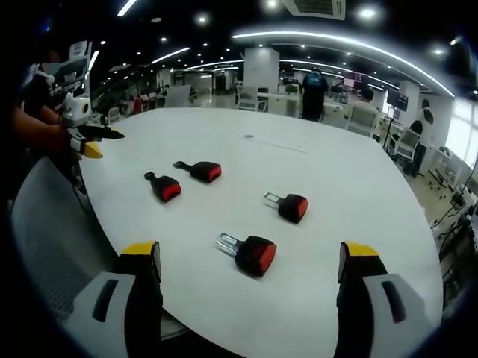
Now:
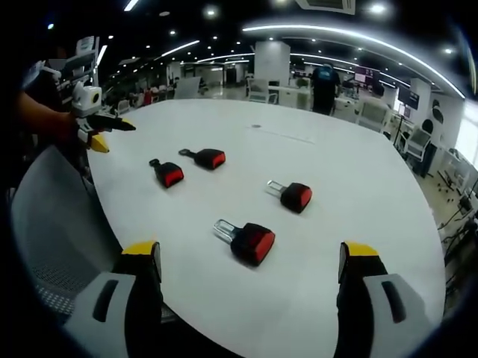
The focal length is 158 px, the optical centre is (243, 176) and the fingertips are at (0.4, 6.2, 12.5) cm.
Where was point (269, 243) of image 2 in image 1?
[271, 254]
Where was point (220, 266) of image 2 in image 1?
[224, 278]
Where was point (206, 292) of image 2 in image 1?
[214, 304]
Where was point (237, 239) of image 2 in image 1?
[241, 252]
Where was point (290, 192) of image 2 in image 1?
[288, 203]
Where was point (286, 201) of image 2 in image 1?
[283, 212]
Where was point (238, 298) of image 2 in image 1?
[246, 307]
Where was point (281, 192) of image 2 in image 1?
[279, 203]
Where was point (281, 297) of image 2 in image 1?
[284, 305]
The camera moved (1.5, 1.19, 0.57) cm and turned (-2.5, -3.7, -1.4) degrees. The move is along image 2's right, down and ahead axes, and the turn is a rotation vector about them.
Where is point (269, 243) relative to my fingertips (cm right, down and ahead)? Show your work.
Same point in image 1: (271, 254)
Lens distortion: too large to triangulate
Depth ~ 19.7 cm
Right of the camera ~ 3.4 cm
Down from the camera ~ 9.0 cm
From the fingertips = (right, down, depth) - fingertips = (3.4, 9.0, 19.7) - (0.4, 6.2, 12.5) = (3.0, 2.8, 7.2) cm
Would closing now pinch that exact spot? no
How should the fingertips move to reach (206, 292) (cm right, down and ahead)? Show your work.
Same point in image 1: (214, 304)
Lens distortion: large, but it mostly cancels out here
With the camera's turn undone = (214, 304) rotated by (2.5, 3.7, 1.4) degrees = (222, 291)
Parallax in x = 222 - 206 = 16 px
Pixels from centre = 222 - 243 = -21 px
Depth = (focal length * move right - pixels from centre * move ahead) / parallax = (158 * 1.5 - (-21) * 0.57) / 16 = (237 - (-11.97)) / 16 = 248.97 / 16 = 15.6 cm
Right of the camera ~ -4.7 cm
Down from the camera ~ 14.8 cm
From the fingertips = (right, down, depth) - fingertips = (-4.7, 14.8, 15.6) - (0.4, 6.2, 12.5) = (-5.1, 8.6, 3.1) cm
Would closing now pinch that exact spot? no
